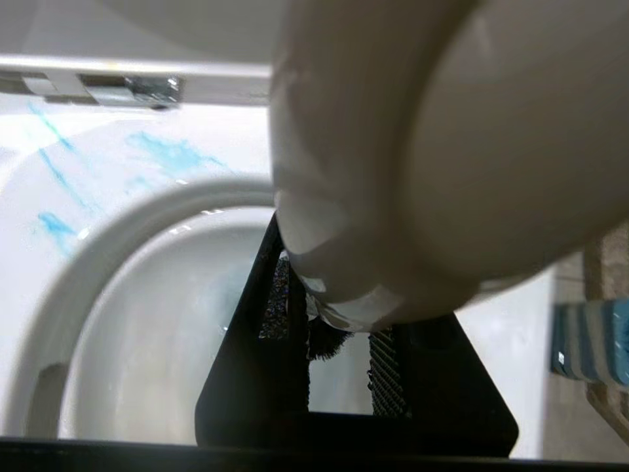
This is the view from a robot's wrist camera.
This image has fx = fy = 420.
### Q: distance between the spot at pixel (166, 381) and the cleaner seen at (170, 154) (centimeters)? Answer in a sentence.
It's about 21.4 cm.

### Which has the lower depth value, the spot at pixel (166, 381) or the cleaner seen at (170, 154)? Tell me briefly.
The cleaner seen at (170, 154).

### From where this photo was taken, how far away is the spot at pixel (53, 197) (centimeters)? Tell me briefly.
27.8 cm.

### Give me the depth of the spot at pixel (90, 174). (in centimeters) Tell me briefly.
Looks like 28.1 cm.

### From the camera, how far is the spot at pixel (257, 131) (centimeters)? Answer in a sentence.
I'd estimate 28.9 cm.

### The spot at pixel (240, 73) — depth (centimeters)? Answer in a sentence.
I'd estimate 25.8 cm.

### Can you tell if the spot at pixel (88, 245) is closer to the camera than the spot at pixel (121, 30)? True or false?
false

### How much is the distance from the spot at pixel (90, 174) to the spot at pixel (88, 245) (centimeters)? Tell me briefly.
Around 4.9 cm.

